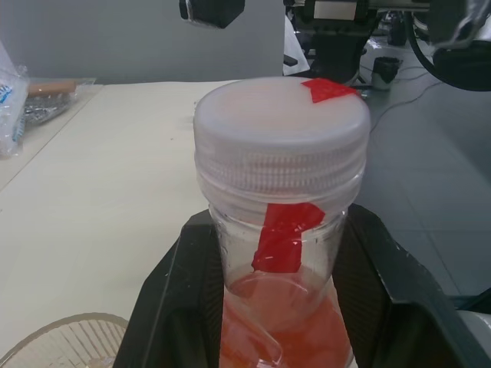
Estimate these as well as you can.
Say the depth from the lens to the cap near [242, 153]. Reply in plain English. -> Its depth is about 0.055 meters.
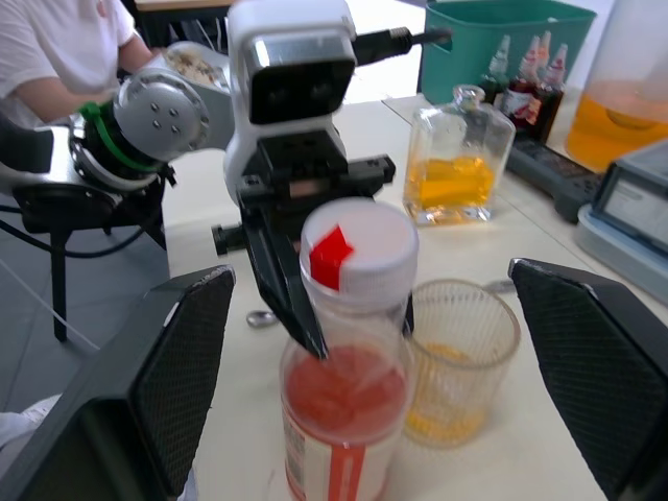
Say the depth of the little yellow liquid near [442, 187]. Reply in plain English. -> Its depth is about 0.433 meters.
